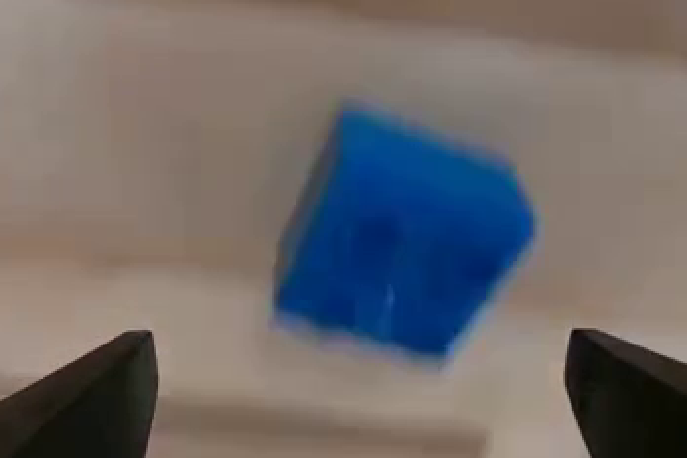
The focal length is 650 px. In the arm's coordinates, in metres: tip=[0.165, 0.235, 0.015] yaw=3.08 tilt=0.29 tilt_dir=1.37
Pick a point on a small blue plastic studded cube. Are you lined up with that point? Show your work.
Small blue plastic studded cube: pixel (401, 233)
Where the gripper would land: (366, 265)
Error right in the picture ≈ 0.004 m
Error up in the picture ≈ 0.019 m
Picture right, in the arm's axes = (cos(yaw), sin(yaw)) = (cos(3.08), sin(3.08)) = (-0.998, 0.062)
Picture up, in the arm's axes = (-sin(yaw), cos(yaw)) = (-0.062, -0.998)
Move = error right × picture right + error up × picture up = 0.004 × (-0.998, 0.062) + 0.019 × (-0.062, -0.998) = (-0.005, -0.019) m
Target = tip + move = (0.165, 0.235) + (-0.005, -0.019) = (0.160, 0.216) m
Distance to move = √((-0.005)² + (-0.019)²) = 0.01965 m
Lined up (within 0.02 m)? 0.01965 < 0.02, so yes
